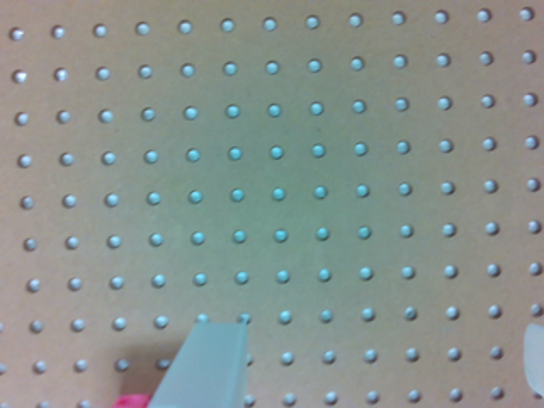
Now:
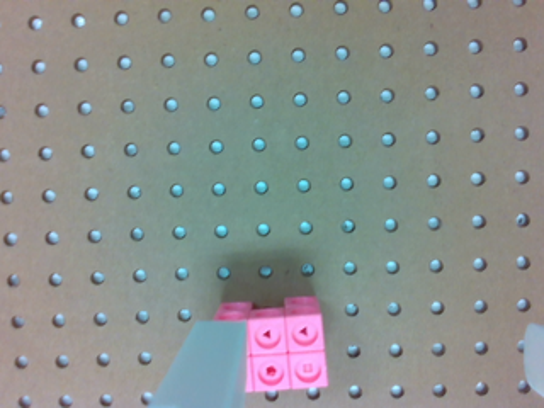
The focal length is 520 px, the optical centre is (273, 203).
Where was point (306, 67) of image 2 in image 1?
[201, 166]
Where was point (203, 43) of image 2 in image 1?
[101, 143]
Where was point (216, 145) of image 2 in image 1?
[114, 240]
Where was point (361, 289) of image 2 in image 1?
[256, 380]
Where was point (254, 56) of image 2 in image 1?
[151, 155]
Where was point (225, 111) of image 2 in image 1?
[122, 207]
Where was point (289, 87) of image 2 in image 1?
[185, 185]
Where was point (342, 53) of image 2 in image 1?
[235, 153]
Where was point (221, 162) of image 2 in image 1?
[119, 257]
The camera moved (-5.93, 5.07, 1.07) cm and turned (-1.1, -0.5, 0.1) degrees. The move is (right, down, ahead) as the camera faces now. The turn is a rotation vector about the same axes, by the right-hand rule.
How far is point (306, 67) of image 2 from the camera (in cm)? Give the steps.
Match in image 1: (201, 166)
Lens distortion: small
With the camera's turn undone = (201, 166) rotated by (1.1, 0.5, -0.1) degrees = (205, 156)
Parallax in x = 205 − 306 = -101 px
Pixels from centre = 205 − 273 = -68 px
Depth = (focal length × move right − pixels from centre × move ahead) / parallax = (520 × (-5.93) − (-68) × 1.07) / (-101) = (-3083.6 − (-72.76)) / (-101) = -3010.84 / (-101) = 29.8 cm
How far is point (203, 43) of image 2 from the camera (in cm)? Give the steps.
Match in image 1: (101, 143)
Lens distortion: small
With the camera's turn undone = (101, 143) rotated by (1.1, 0.5, -0.1) degrees = (106, 133)
Parallax in x = 106 − 203 = -97 px
Pixels from centre = 106 − 273 = -167 px
Depth = (focal length × move right − pixels from centre × move ahead) / parallax = (520 × (-5.93) − (-167) × 1.07) / (-97) = (-3083.6 − (-178.69)) / (-97) = -2904.91 / (-97) = 29.9 cm
